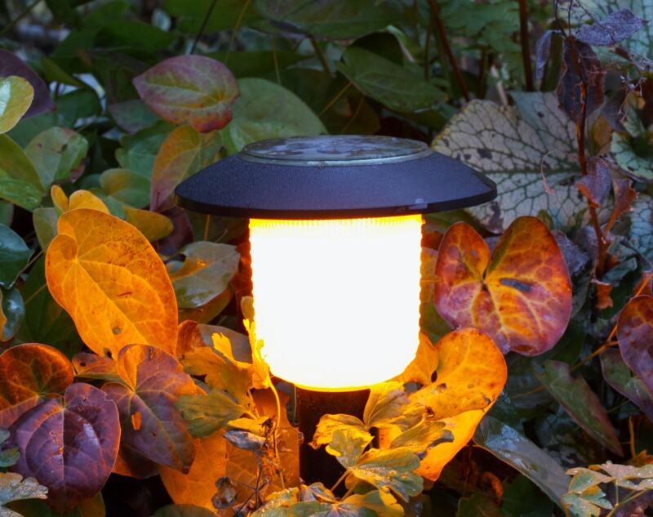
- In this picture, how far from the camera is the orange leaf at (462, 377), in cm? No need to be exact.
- Around 54 cm.
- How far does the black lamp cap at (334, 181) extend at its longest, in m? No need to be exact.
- Around 0.13 m.
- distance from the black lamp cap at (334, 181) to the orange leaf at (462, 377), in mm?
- Around 128 mm.
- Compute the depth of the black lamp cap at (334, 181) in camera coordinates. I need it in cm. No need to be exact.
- Around 47 cm.
